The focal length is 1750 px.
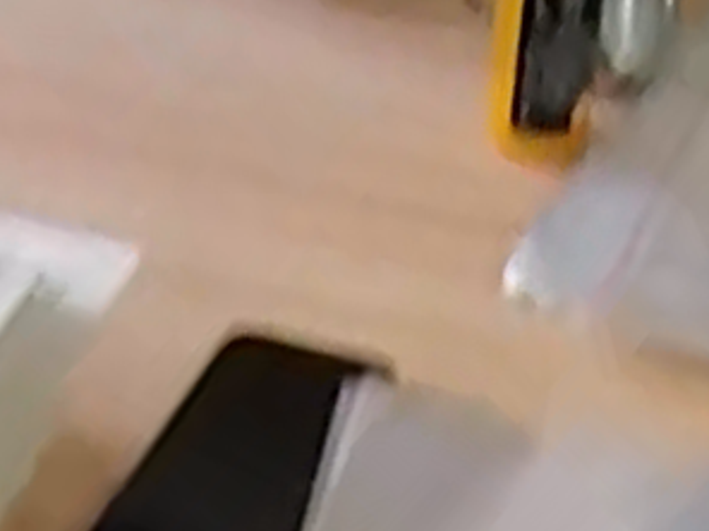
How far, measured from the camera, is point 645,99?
86.8cm

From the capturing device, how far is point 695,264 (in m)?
0.774

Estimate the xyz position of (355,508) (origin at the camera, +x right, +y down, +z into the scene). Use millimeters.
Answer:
(1, 88, 640)

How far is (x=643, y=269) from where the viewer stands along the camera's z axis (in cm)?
76.5

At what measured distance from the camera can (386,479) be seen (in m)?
0.652

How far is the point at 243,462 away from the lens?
665mm

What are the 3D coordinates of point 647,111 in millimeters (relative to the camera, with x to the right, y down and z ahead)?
(146, -77, 861)

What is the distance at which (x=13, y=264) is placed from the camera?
1.895 ft

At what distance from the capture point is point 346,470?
651mm

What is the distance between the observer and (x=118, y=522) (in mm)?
641

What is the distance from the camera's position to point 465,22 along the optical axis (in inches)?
36.15

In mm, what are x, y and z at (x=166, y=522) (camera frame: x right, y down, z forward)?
(-67, 93, 647)
